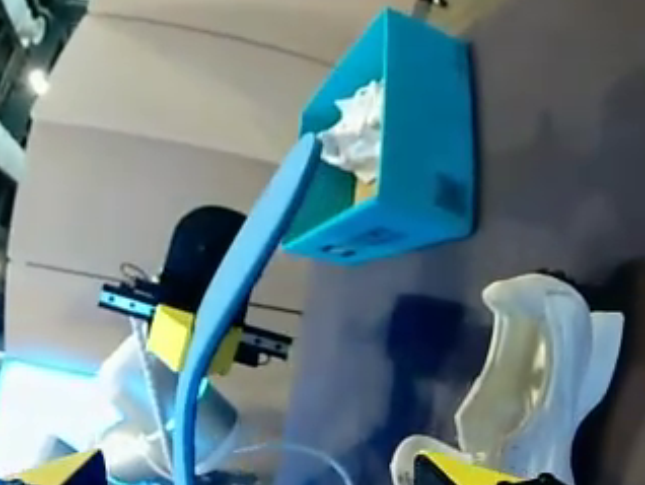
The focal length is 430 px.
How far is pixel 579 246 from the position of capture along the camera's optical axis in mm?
353

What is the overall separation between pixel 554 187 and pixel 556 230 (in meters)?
0.046

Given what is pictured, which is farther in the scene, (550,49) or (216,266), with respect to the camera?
(550,49)

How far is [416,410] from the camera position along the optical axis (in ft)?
1.712

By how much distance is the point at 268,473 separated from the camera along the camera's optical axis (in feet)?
6.962

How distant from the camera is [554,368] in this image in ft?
0.863

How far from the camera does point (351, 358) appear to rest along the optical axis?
0.734 meters

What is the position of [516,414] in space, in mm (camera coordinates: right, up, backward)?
(175, -143, -327)

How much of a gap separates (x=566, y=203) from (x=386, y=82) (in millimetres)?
252

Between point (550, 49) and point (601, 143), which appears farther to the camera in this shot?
point (550, 49)

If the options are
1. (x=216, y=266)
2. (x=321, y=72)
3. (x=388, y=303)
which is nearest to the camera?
(x=216, y=266)

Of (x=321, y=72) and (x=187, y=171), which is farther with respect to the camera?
(x=321, y=72)

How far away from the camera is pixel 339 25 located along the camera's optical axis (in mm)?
2260

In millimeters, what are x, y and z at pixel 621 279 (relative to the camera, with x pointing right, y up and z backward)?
(257, -20, -299)

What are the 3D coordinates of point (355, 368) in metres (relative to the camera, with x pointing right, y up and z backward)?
(0.061, -0.215, -0.714)

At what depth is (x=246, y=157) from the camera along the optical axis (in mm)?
1913

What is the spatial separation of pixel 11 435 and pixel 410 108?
194.7 cm

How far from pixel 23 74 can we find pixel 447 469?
6.999 meters

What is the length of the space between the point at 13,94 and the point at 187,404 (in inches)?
271.77

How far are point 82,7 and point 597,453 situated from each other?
690.4cm

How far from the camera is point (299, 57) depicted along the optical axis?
2.297m

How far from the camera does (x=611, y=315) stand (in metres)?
0.287

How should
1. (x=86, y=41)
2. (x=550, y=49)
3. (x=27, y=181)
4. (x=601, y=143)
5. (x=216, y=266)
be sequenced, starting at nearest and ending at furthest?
(x=216, y=266) < (x=601, y=143) < (x=550, y=49) < (x=27, y=181) < (x=86, y=41)
